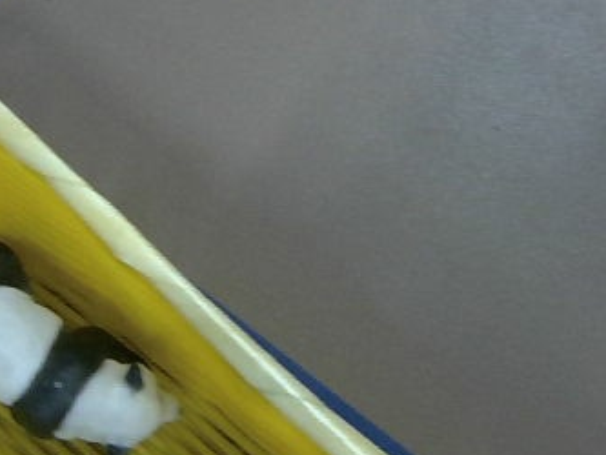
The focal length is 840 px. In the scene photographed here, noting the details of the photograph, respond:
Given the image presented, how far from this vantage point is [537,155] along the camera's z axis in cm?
31.4

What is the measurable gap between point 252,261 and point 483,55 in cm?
11.8

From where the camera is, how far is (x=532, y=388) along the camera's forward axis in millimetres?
302

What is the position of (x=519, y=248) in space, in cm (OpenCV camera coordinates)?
(7.9, 0.7, 30.9)

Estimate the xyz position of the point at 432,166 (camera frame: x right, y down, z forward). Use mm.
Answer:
(48, -23, 311)

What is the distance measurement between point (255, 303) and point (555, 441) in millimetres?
115

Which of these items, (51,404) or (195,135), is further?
(195,135)

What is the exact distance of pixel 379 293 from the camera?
304mm

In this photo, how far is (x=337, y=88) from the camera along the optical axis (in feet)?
1.03

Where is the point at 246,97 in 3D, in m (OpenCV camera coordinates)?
(-0.021, -0.049, 0.312)

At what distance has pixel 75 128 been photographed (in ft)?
1.01

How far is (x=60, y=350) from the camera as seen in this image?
25.5 centimetres

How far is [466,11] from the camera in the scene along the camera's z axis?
0.32m

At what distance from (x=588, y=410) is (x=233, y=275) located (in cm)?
13.3

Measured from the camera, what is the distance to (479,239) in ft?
1.01

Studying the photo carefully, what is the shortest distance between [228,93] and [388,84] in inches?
2.38

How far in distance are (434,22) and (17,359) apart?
192 mm

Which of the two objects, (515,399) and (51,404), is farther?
(515,399)

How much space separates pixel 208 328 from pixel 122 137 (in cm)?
10.8

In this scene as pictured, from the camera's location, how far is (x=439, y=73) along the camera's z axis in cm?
31.6
